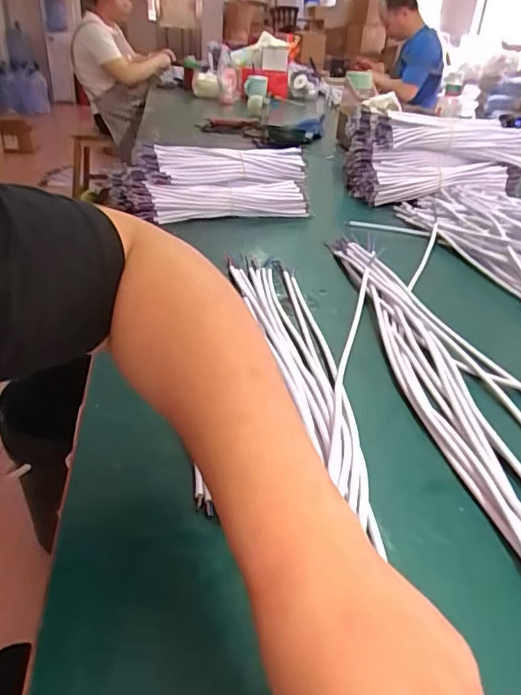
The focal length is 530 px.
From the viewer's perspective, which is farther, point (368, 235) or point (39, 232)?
point (368, 235)

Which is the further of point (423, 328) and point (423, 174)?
point (423, 174)

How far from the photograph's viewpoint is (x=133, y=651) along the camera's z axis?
293mm

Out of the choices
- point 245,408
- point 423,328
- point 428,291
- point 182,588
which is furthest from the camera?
point 428,291

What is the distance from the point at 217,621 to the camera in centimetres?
30.9

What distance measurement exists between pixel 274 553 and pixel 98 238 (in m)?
0.192

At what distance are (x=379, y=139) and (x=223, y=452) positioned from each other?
973mm

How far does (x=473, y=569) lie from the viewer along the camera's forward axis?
1.128 ft

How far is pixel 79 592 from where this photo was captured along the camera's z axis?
0.319 metres

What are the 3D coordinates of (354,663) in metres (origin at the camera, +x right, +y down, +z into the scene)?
(0.034, 0.116, 0.193)

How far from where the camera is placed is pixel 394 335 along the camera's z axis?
0.594 m

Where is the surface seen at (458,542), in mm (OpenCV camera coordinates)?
(135, 134, 361)

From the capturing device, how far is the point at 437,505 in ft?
1.280

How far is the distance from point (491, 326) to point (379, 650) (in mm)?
619

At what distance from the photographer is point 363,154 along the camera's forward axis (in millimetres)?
1103

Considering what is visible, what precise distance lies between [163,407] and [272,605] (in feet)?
0.404

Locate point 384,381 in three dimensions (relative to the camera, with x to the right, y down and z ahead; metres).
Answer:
(0.123, 0.034, 0.525)

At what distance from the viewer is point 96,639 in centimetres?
29.6

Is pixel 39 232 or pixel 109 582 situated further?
pixel 109 582

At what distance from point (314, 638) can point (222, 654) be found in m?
0.119

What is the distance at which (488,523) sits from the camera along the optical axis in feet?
1.237

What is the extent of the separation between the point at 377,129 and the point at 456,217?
0.288 metres

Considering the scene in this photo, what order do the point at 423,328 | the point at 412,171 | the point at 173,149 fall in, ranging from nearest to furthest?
1. the point at 423,328
2. the point at 173,149
3. the point at 412,171
